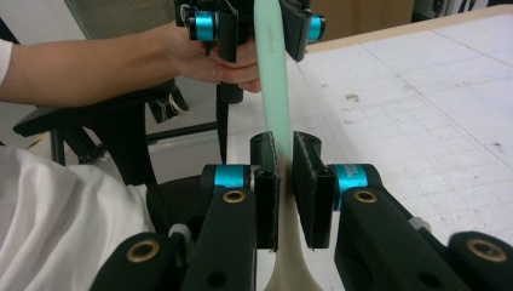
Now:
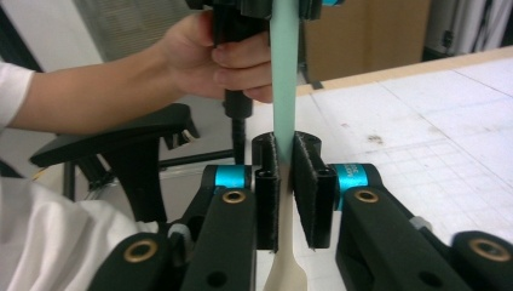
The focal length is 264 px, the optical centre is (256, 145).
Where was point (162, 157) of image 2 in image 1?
[151, 129]
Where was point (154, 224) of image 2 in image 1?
[143, 187]
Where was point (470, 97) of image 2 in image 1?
[445, 56]
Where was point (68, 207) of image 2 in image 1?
[56, 169]
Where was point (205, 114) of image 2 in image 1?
[192, 86]
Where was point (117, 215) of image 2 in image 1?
[106, 177]
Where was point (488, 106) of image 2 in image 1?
[460, 63]
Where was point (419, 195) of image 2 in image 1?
[388, 146]
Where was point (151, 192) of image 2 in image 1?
[139, 158]
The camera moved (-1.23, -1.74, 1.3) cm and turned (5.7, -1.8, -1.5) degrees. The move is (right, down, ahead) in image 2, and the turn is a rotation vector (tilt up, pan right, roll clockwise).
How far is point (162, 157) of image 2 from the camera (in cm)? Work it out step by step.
Same point in image 1: (151, 129)
Lens distortion: small
With the camera's turn undone = (151, 129) rotated by (-5.7, 1.8, 1.5) degrees = (161, 153)
Parallax in y = 153 − 157 = -4 px, too small to triangulate
Depth by eye ≈ 159.2 cm
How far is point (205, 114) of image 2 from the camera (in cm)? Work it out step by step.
Same point in image 1: (192, 86)
Lens distortion: small
With the camera's turn undone = (192, 86) rotated by (-5.7, 1.8, 1.5) degrees = (203, 112)
Parallax in x = 203 − 205 = -2 px, too small to triangulate
Depth by eye ≈ 200.0 cm
